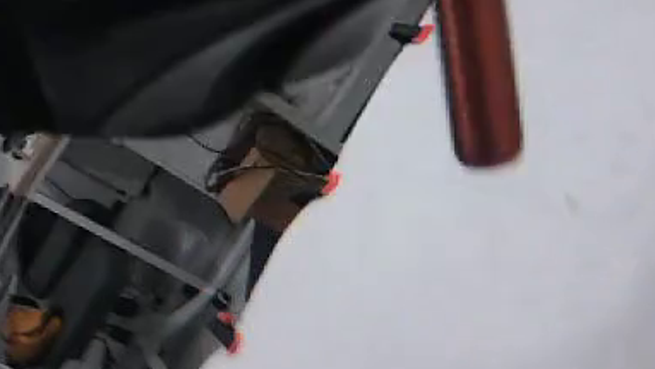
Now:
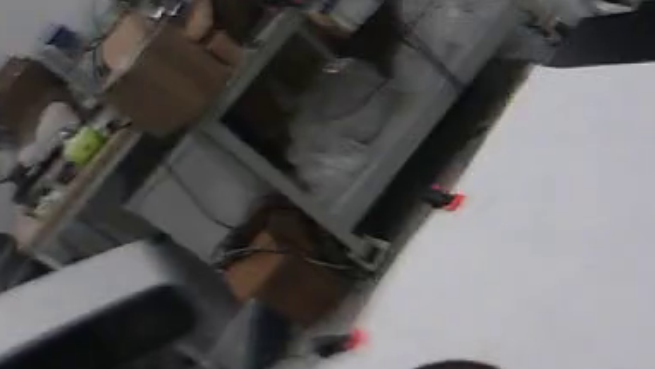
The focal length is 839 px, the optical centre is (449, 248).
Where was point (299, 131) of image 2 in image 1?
hidden
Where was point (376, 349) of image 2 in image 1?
[348, 181]
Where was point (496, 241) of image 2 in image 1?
hidden
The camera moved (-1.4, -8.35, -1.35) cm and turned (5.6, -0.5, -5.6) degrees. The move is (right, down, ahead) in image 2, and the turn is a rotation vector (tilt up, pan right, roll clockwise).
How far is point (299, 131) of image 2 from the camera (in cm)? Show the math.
In image 1: hidden, so can't triangulate
Depth by eye ≈ 263.5 cm
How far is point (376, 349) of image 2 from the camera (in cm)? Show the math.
In image 1: (348, 181)
Lens distortion: small
Corrected for the turn = (348, 181) rotated by (-5.6, 0.5, 5.6) degrees = (359, 254)
Parallax in y = 254 - 349 = -95 px
Pixels from centre = 254 - 248 = 6 px
Depth = (focal length × move down - pixels from centre × move ahead) / parallax = (839 × (-8.35) - 6 × (-1.35)) / (-95) = (-7005.65 - (-8.1)) / (-95) = -6997.55 / (-95) = 73.7 cm
